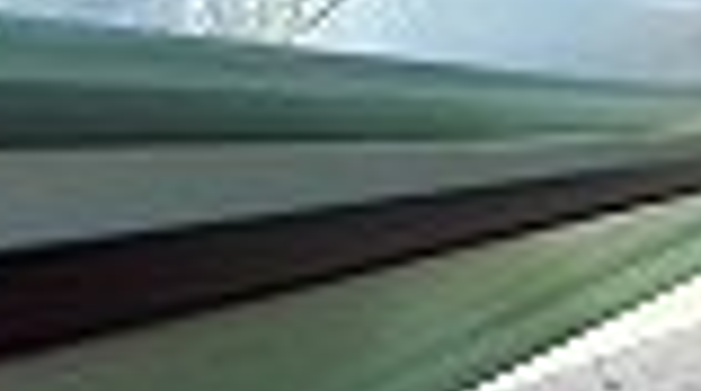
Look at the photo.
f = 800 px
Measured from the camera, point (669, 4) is 35.8 inches away.
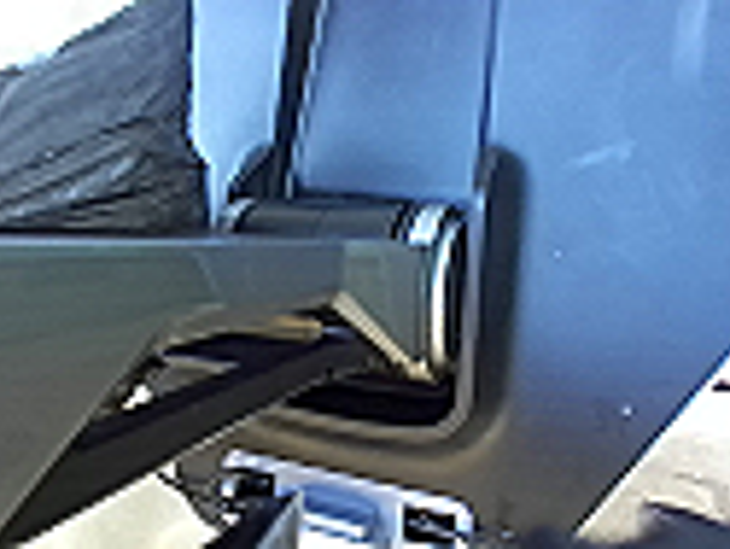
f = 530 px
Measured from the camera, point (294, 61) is 19.4 inches away.
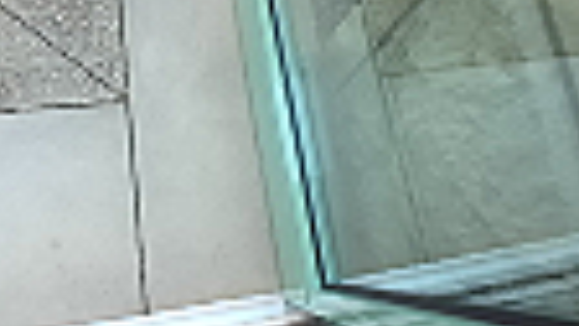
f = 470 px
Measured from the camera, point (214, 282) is 43.2 inches away.
